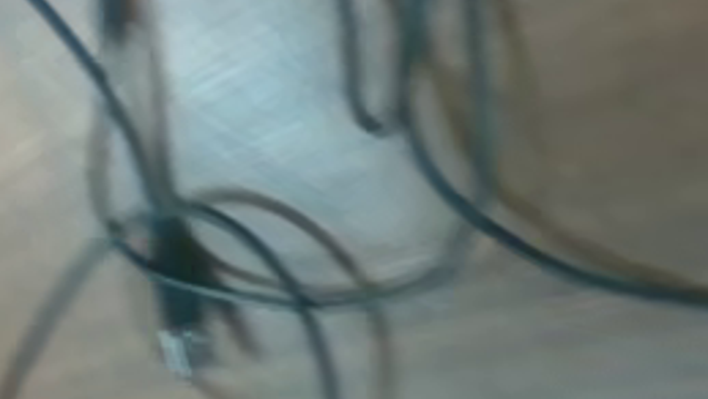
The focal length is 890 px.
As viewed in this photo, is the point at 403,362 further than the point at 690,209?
Yes

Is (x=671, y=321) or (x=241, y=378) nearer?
(x=671, y=321)

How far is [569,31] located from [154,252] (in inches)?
5.96

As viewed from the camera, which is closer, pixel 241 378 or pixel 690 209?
pixel 690 209

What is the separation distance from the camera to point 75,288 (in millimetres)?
311

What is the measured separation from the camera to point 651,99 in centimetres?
18.8

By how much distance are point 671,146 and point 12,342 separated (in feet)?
0.848

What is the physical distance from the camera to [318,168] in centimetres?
24.0

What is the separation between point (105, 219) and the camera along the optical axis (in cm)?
29.3

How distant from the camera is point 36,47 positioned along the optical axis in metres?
0.291

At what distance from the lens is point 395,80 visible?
8.70 inches

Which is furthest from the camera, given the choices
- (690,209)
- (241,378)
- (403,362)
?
(241,378)

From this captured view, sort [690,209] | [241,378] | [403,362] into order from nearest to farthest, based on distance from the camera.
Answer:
[690,209]
[403,362]
[241,378]

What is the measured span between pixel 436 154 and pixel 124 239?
121mm

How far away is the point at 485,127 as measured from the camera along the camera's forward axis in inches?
8.30

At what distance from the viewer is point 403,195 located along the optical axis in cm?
22.8

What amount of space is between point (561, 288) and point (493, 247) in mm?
19

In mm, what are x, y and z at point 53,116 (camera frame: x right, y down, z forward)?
(-99, -27, 294)

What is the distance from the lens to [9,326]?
33.7cm

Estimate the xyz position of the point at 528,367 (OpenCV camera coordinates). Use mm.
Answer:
(44, 42, 220)

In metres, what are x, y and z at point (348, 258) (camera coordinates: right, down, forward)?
(-0.001, 0.016, 0.242)

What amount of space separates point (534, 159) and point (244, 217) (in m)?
0.092

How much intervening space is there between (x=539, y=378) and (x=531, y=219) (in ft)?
0.134
